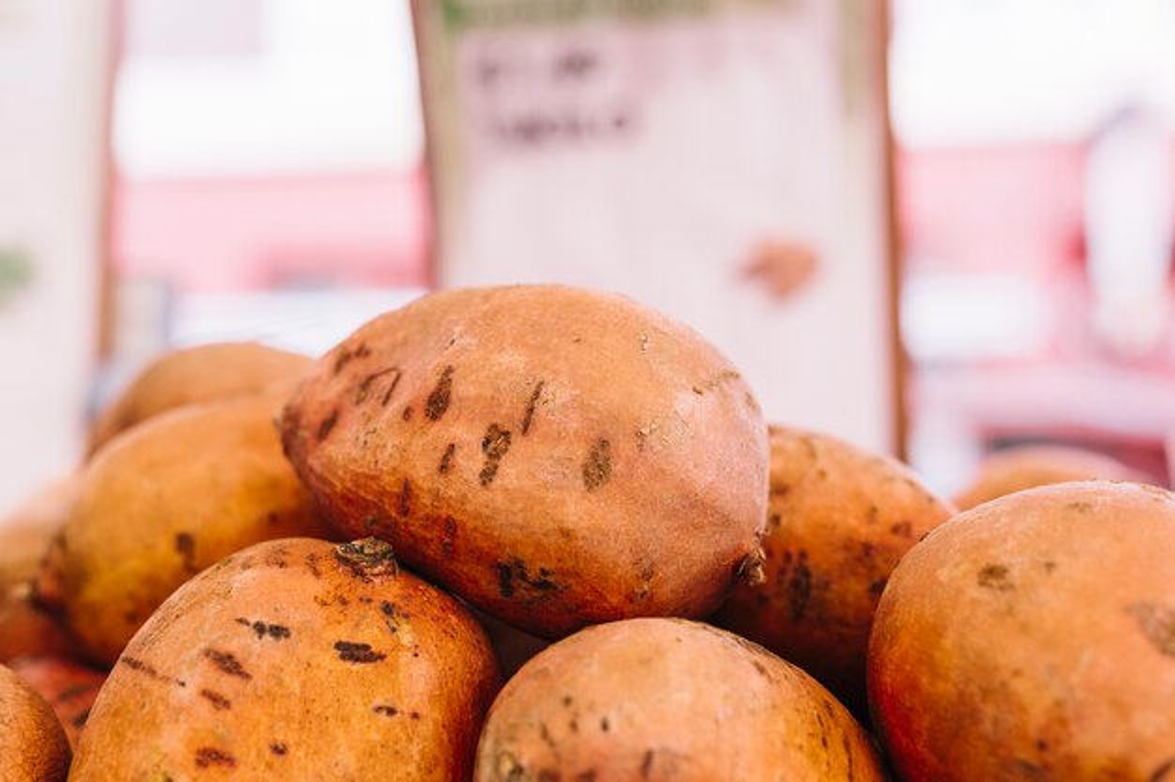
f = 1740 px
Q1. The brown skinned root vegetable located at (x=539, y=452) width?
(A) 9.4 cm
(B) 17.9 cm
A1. (A)

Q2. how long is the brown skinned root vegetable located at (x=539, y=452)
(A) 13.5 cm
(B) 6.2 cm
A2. (A)

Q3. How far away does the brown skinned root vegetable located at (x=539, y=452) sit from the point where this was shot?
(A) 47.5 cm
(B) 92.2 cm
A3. (A)

